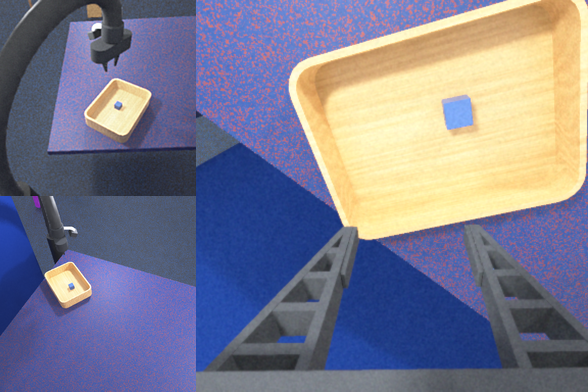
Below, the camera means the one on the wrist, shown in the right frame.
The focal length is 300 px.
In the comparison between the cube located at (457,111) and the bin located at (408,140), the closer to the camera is the cube.
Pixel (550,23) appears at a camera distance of 274 mm.
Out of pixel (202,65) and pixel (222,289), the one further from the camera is pixel (222,289).
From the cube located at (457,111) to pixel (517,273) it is 239 mm.
